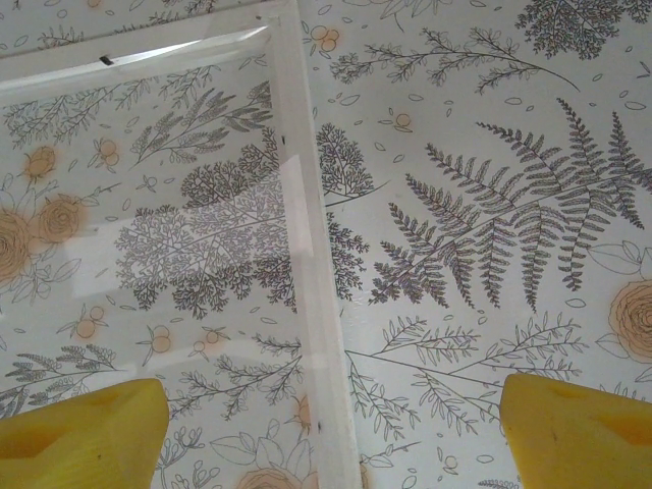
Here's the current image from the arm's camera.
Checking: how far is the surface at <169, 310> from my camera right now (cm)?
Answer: Approximately 22 cm
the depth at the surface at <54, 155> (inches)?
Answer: Approximately 10 in
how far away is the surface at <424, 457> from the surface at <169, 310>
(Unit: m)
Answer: Approximately 0.16 m
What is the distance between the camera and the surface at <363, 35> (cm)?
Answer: Approximately 23 cm
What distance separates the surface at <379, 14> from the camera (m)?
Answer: Approximately 0.23 m
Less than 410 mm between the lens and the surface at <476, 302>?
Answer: Yes
